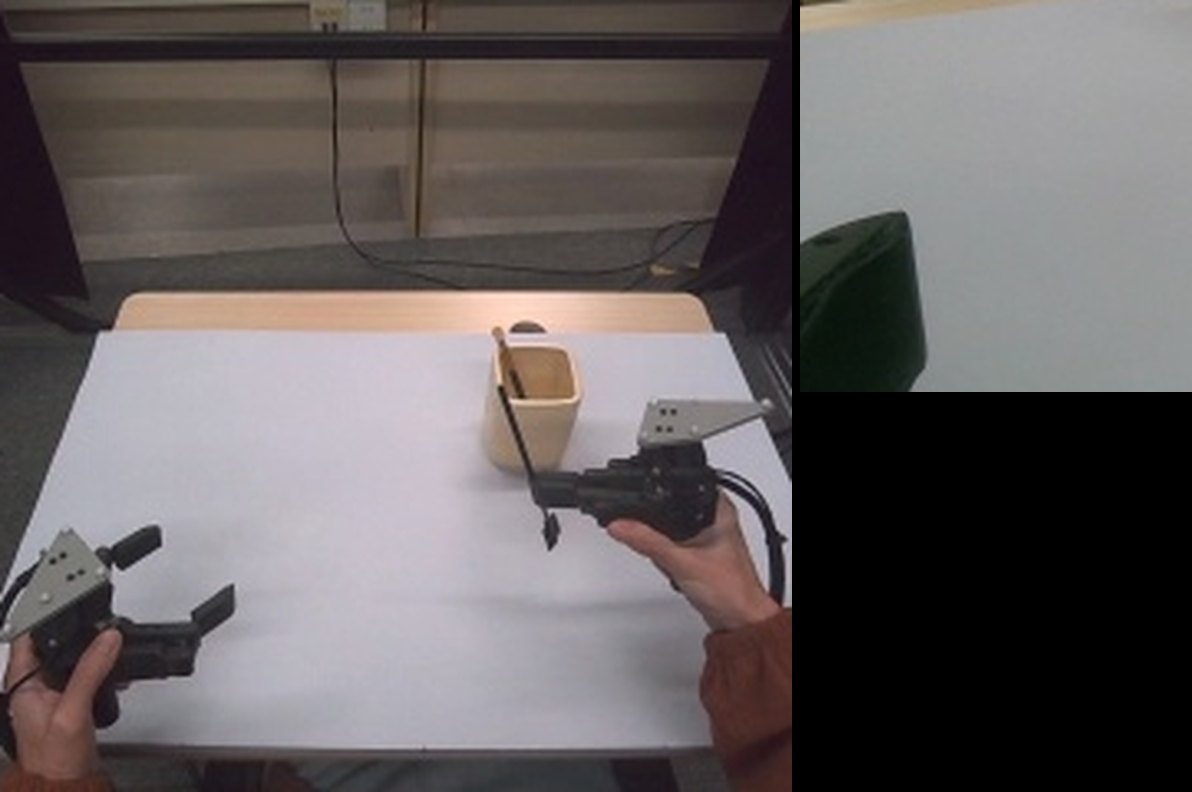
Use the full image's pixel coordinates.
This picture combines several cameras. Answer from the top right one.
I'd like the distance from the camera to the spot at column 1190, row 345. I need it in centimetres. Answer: ~23 centimetres.
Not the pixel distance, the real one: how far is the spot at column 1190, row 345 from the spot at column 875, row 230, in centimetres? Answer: ~17 centimetres.
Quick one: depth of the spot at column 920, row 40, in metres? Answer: ~0.44 metres.
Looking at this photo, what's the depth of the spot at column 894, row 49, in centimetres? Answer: ~43 centimetres.
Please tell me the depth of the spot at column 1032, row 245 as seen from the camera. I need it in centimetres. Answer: ~28 centimetres.
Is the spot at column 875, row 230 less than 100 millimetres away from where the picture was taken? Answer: Yes.
